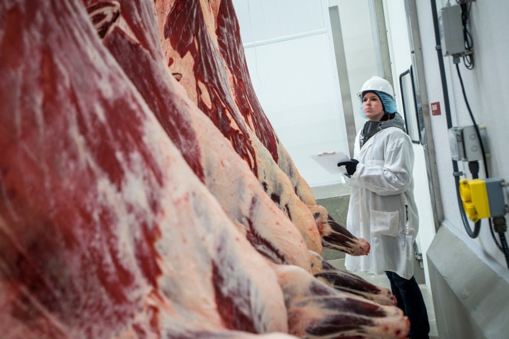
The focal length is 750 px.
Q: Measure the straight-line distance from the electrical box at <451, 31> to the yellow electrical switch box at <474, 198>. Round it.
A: 0.8m
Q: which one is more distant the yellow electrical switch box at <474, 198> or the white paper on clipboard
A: The white paper on clipboard
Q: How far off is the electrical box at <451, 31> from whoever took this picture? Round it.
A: 3.5m
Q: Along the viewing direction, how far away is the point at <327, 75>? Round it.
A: 7.1m
